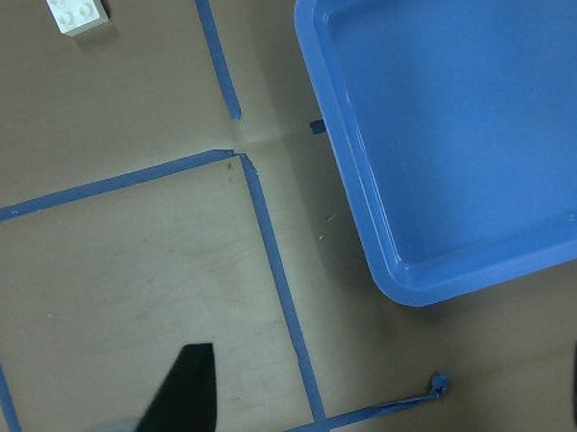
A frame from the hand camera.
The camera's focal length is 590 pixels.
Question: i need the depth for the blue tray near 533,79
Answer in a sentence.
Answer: The distance from the camera to the blue tray near 533,79 comes out to 47.7 cm.

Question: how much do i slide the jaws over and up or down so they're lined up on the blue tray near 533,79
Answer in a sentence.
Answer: Centering the claw on the blue tray near 533,79 means moving it 13.5 cm to the right and 7.1 cm up.

